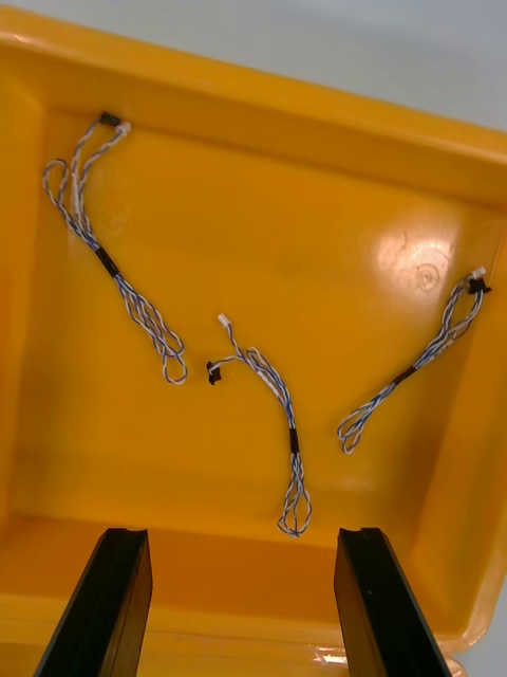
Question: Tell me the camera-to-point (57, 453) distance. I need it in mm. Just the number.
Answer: 283

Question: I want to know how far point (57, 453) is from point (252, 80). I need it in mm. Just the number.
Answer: 254

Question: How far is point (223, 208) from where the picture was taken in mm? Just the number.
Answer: 263

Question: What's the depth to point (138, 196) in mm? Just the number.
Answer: 257

